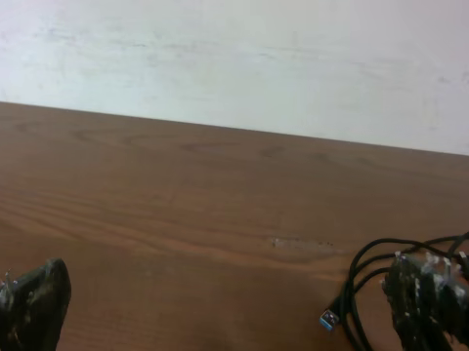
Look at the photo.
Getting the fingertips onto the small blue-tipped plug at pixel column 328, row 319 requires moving 9.2 centimeters to the right, 15.8 centimeters down and 12.6 centimeters forward.
